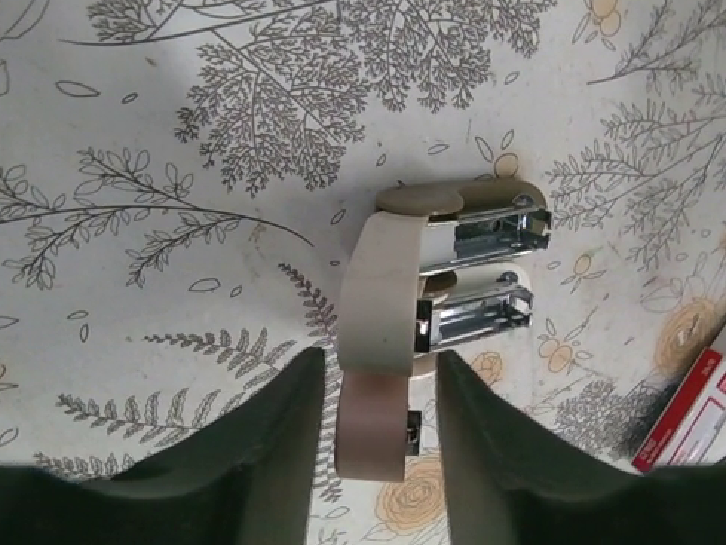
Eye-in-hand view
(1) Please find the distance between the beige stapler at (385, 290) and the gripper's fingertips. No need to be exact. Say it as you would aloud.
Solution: one inch
